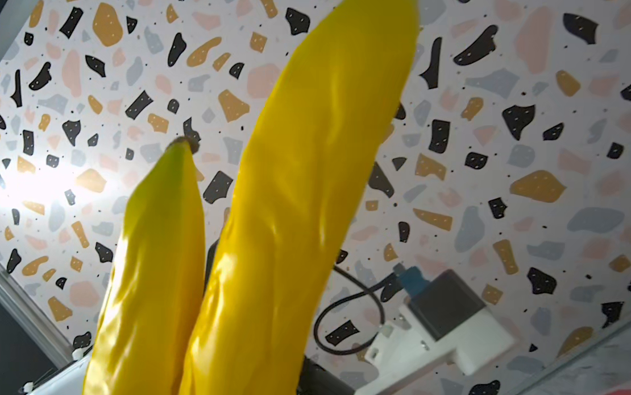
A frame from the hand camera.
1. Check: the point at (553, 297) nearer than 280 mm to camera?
no
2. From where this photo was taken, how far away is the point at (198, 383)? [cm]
7.4
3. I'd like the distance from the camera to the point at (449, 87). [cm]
60.4
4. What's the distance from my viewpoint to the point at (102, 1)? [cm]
60.3
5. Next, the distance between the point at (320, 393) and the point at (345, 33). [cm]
20.3
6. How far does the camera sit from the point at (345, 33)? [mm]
84
